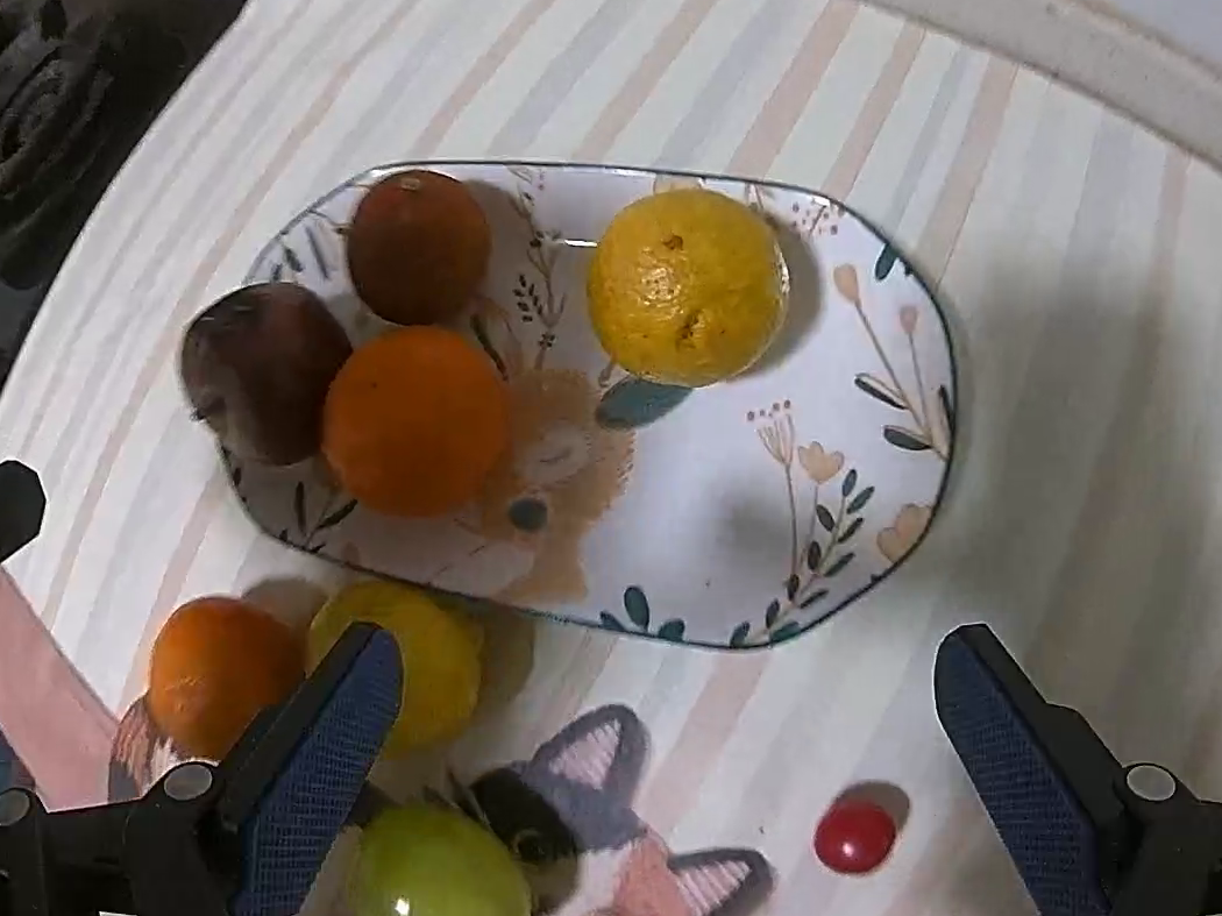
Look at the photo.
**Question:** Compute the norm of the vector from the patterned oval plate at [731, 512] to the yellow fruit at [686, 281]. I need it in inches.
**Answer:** 3.2 in

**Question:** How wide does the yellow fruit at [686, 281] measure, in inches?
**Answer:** Looks like 2.3 in.

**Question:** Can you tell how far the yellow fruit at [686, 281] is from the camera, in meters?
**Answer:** 0.198 m from the camera.

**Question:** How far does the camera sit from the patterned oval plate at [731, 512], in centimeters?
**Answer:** Close to 23.7 cm.

